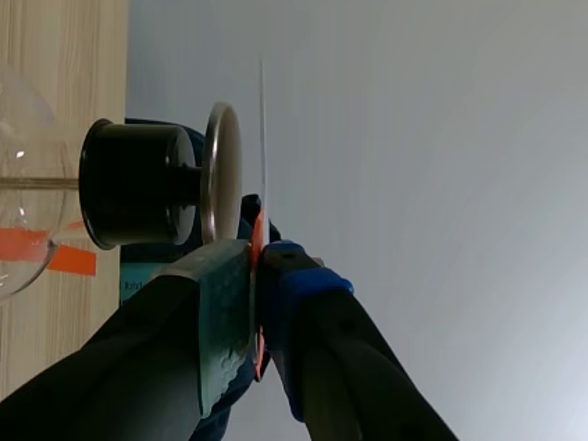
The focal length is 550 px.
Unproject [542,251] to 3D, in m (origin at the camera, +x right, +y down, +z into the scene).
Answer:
(0.547, 0.067, 1.175)

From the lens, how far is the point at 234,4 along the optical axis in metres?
0.907

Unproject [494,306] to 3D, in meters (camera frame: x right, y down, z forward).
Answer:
(0.479, 0.206, 1.278)

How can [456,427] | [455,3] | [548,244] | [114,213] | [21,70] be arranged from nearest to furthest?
[114,213]
[21,70]
[455,3]
[548,244]
[456,427]

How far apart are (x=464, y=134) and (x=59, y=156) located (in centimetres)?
80.2

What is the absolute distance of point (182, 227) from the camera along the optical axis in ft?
0.542

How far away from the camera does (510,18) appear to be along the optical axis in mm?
906

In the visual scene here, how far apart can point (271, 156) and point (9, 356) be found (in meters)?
0.774

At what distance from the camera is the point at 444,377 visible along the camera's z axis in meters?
1.438

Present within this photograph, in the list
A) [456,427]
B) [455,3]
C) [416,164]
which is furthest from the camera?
[456,427]

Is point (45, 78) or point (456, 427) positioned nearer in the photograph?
point (45, 78)

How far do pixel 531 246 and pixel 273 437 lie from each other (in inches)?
36.95

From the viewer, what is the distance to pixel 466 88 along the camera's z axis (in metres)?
0.974

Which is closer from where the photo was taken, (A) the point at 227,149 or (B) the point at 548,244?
(A) the point at 227,149

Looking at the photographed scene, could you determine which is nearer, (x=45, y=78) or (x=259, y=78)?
(x=45, y=78)

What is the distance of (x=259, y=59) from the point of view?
0.957 m

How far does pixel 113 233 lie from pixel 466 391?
1487 mm

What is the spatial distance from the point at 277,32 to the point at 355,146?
0.837 ft

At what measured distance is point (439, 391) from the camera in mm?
1473

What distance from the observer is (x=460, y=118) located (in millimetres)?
1007

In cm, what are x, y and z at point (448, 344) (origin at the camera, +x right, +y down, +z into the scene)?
(39.2, 31.5, 135.7)

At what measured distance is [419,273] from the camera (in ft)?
4.013

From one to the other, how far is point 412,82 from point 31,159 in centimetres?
74.9
